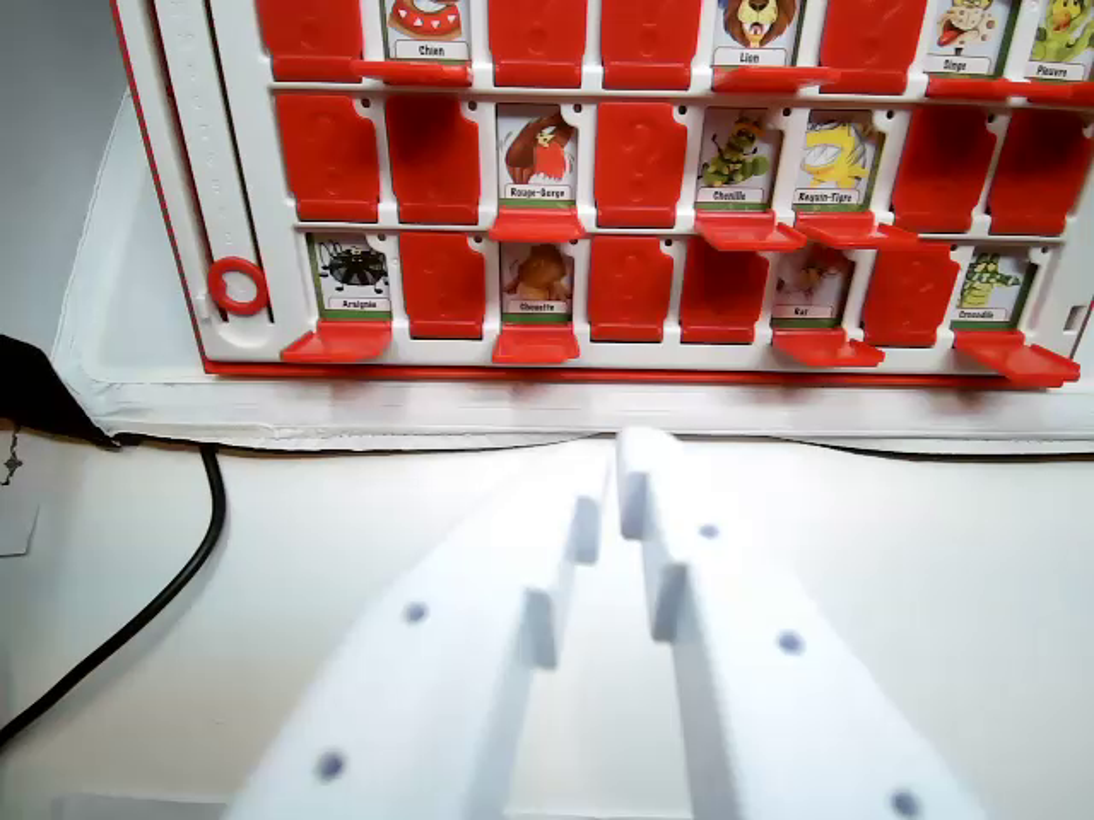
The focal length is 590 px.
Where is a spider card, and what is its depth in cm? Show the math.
Pixel: (347, 265)
Edge pixels: (348, 234), (348, 318)
Span in pixels = 318 - 234 = 84 px
Actual span ≈ 2.9 cm
Depth = focal length * actual span / span in pixels = 590 * 2.9 / 84 = 20.4 cm
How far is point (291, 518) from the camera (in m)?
0.217
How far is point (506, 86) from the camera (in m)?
0.175
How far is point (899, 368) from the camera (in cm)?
21.8
